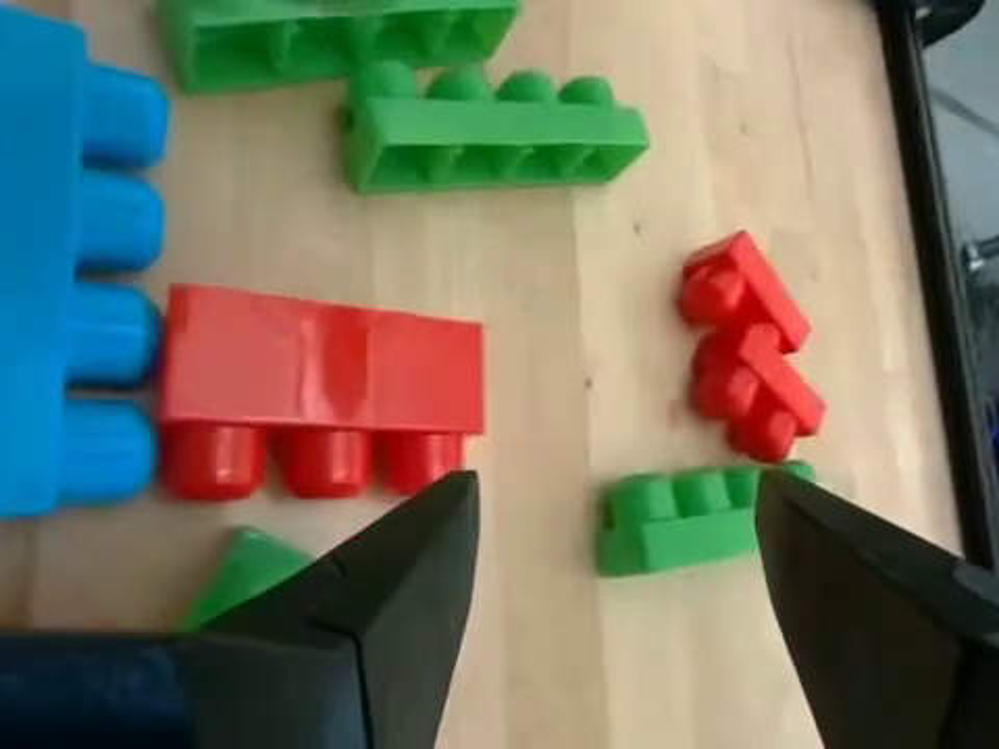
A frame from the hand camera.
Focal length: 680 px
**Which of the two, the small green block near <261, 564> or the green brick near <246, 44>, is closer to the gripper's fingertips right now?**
small green block

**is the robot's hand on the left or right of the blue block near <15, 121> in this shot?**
right

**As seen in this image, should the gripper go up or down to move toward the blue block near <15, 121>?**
up

